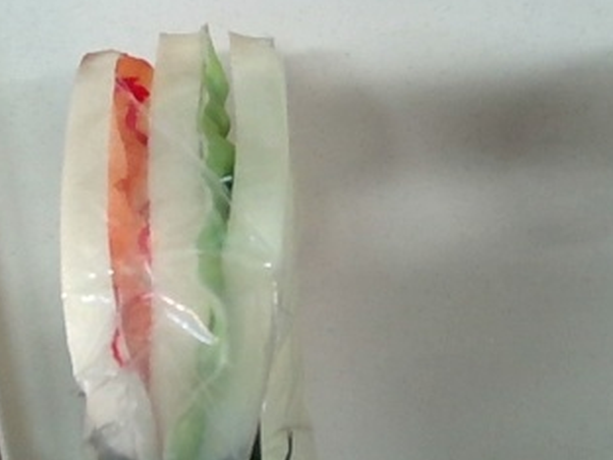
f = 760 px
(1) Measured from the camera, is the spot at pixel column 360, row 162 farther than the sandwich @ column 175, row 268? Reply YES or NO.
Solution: YES
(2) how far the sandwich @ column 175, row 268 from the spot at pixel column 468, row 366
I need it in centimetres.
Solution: 15.4
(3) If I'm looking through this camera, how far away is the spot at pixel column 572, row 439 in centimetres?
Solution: 26.7
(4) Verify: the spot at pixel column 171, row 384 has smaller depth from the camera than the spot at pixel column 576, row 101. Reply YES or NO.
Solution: YES
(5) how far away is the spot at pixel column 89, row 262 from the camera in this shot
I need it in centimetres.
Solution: 12.9
